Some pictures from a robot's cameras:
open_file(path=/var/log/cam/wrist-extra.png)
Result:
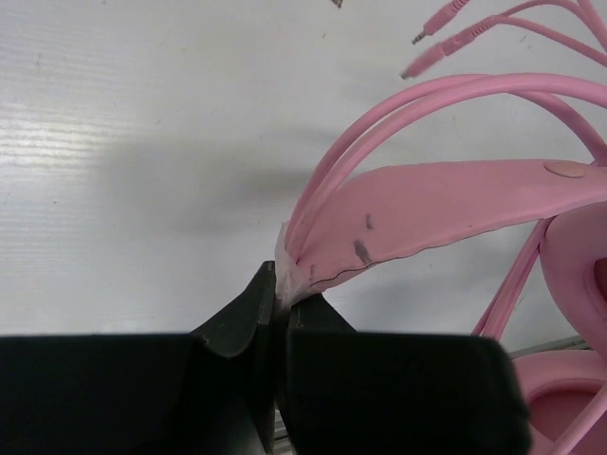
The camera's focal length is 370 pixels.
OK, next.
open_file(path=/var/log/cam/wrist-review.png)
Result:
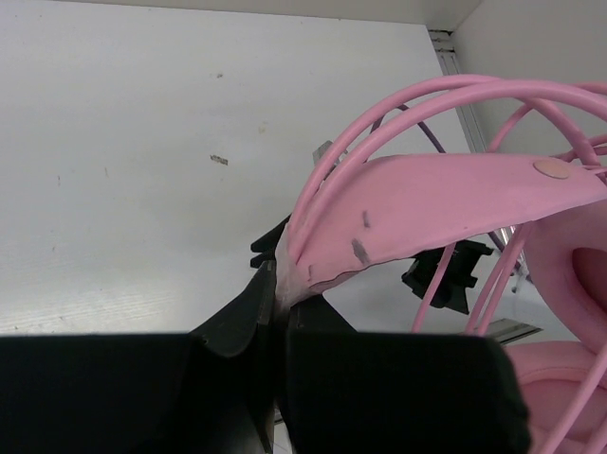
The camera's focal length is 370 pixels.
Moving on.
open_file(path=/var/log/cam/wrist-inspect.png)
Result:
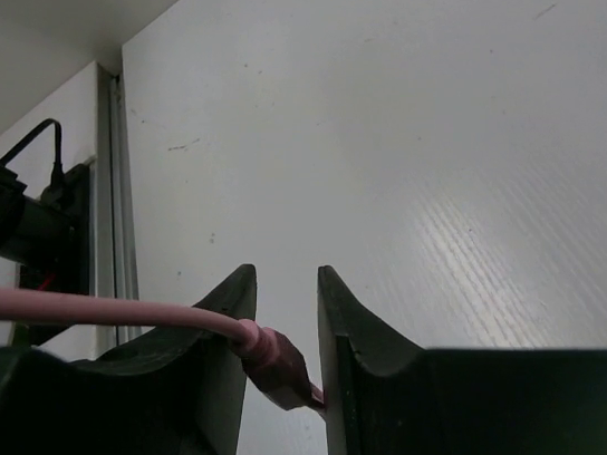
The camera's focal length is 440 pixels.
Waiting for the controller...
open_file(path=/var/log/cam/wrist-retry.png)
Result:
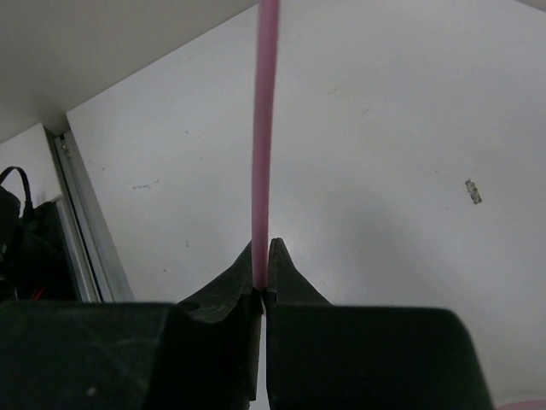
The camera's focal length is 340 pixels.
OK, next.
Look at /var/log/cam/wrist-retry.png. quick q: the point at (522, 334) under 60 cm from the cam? Yes
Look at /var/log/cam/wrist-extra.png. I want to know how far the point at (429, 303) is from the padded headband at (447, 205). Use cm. 34.3 cm
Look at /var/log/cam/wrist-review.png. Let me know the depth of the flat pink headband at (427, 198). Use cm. 11.3 cm
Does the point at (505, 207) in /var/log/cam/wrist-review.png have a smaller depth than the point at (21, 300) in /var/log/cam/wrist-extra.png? Yes
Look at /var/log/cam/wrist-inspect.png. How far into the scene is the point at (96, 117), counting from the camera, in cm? 53.6 cm
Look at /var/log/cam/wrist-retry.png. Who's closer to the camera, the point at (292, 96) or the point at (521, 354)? The point at (521, 354)
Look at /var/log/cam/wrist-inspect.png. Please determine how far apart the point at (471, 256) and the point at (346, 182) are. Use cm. 10.5 cm
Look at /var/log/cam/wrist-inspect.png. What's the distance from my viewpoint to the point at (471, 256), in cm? 25.3 cm
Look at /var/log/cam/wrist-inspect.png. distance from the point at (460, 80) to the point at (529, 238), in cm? 12.9 cm
